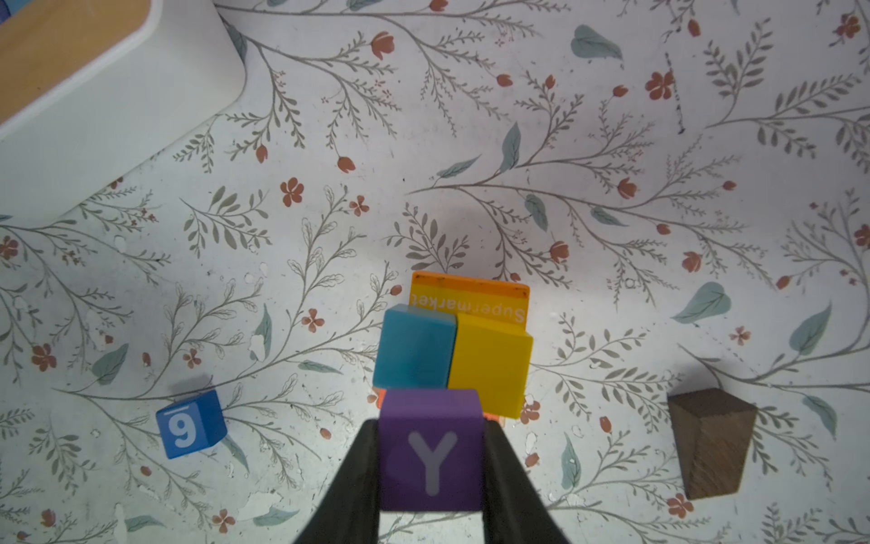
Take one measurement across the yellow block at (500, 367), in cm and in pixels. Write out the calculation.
True size: about 2.9 cm
Endpoints: (452, 360), (527, 371)
Size in pixels = sqrt((527 - 452)^2 + (371 - 360)^2) = 76 px
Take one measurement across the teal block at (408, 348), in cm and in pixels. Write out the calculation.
True size: about 2.8 cm
Endpoints: (380, 344), (451, 356)
Size in pixels = sqrt((451 - 380)^2 + (356 - 344)^2) = 72 px
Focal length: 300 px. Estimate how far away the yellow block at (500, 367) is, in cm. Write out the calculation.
Depth = focal length * true size / size in pixels = 300 * 2.9 / 76 = 11.4 cm
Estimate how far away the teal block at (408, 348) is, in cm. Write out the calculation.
Depth = focal length * true size / size in pixels = 300 * 2.8 / 72 = 11.7 cm
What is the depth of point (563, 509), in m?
0.188
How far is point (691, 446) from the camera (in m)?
0.169
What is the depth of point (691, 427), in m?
0.166
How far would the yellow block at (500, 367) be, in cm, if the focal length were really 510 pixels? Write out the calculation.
Depth = focal length * true size / size in pixels = 510 * 2.9 / 76 = 19.5 cm
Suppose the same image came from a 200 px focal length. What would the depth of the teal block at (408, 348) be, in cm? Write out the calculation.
Depth = focal length * true size / size in pixels = 200 * 2.8 / 72 = 7.8 cm
